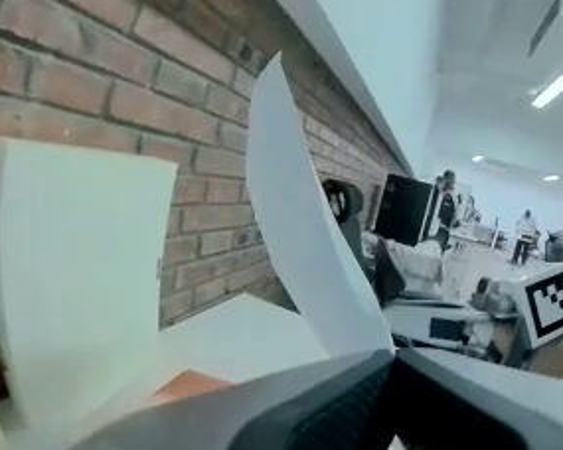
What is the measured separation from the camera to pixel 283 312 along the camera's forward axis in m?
0.759

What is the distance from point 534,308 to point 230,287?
0.699 m

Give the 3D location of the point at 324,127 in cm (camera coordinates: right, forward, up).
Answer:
(14.4, 103.4, 35.1)

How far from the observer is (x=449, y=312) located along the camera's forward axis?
9.49 inches

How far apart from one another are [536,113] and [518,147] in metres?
0.570

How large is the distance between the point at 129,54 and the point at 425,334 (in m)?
0.507

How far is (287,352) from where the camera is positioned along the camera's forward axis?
0.598 metres

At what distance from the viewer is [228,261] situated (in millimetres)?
762

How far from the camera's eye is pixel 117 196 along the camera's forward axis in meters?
0.376

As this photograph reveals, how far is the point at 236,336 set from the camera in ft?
2.055

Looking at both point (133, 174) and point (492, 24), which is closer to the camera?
point (133, 174)

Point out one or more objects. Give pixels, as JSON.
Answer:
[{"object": "white paper sheet", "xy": [303, 210]}]

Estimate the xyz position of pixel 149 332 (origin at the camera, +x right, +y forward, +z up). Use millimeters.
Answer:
(-219, 491, -172)

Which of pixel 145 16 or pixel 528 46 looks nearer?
pixel 145 16

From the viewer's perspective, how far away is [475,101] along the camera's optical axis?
135.29 inches

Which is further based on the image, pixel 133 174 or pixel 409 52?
pixel 409 52

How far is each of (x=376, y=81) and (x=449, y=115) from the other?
3.779 m

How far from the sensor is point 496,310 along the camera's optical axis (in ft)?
0.747
